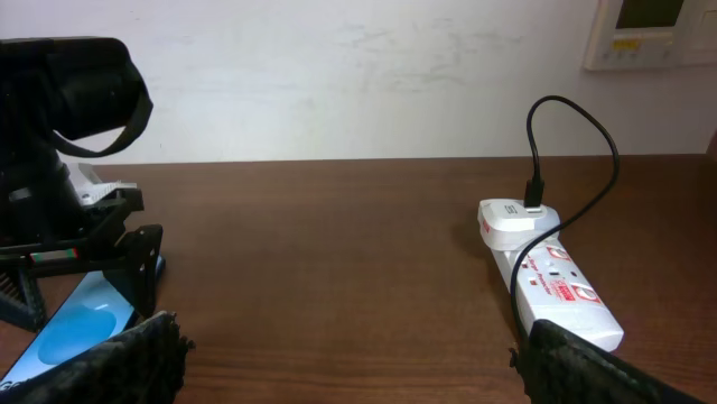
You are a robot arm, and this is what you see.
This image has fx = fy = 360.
Question: Guess how far point x=422, y=131 is from the lens. Measure in cm. Return JSON.
Answer: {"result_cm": 60.3}

Question: Okay, how far behind point x=136, y=239 does point x=193, y=217 sit? Measure in cm. Return JSON.
Answer: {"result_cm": 19.4}

Question: Going by depth from the camera, is point x=177, y=27 the nearer one relative to point x=543, y=260? Return JSON.
Answer: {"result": false}

Question: what is distance of point x=449, y=282 to the camera
Measure in cm. Return JSON.
Answer: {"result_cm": 35.6}

Question: What distance separates point x=77, y=328 from the camera? Measure in cm. Return JSON.
Answer: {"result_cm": 31.0}

